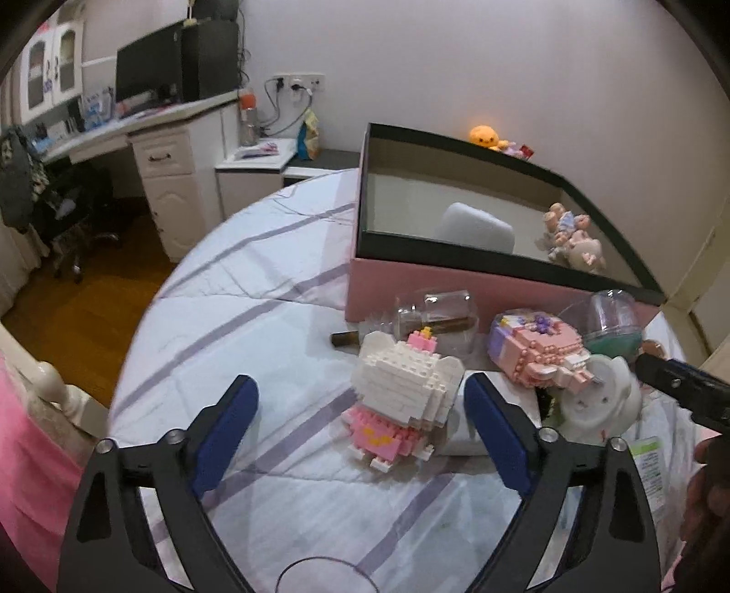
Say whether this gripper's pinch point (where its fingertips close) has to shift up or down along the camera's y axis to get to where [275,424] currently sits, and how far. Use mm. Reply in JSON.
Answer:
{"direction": "down", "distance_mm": 19}

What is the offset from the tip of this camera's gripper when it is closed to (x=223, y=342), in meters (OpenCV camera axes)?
(-0.070, -0.013, 0.003)

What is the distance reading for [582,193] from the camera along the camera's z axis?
9.80 inches

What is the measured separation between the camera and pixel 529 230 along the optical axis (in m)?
0.26

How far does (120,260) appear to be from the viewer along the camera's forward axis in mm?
1121

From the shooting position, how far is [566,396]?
111 mm

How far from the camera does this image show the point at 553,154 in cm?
105.3

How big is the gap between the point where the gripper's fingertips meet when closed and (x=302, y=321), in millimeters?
42

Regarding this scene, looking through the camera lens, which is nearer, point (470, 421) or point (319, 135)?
point (470, 421)

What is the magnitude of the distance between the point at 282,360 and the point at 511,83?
1453mm

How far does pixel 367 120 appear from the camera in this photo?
3.635ft

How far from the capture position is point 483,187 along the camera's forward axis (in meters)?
0.31

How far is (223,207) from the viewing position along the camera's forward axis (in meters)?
1.09

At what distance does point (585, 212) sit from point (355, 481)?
0.36 metres

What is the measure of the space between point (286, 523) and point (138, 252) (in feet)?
5.38

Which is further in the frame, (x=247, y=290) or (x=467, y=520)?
(x=247, y=290)

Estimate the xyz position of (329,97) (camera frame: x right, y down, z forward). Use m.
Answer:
(-0.129, -0.922, 1.035)

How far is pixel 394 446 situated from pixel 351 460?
2.2 centimetres

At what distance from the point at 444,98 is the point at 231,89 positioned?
95.5cm

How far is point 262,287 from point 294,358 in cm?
5.4

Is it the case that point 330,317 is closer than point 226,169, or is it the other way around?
point 330,317

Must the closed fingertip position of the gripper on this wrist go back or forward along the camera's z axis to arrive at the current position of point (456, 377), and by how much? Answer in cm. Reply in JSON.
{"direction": "back", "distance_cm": 3.4}

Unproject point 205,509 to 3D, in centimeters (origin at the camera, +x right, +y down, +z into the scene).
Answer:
(-6.1, 8.4, 7.7)

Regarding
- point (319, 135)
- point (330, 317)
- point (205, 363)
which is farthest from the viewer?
point (319, 135)

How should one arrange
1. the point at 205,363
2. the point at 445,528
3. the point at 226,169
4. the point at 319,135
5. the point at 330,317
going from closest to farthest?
the point at 445,528
the point at 205,363
the point at 330,317
the point at 226,169
the point at 319,135

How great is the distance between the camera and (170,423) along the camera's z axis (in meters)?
0.10

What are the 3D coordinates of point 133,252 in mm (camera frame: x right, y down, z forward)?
(-1235, -259, 1172)
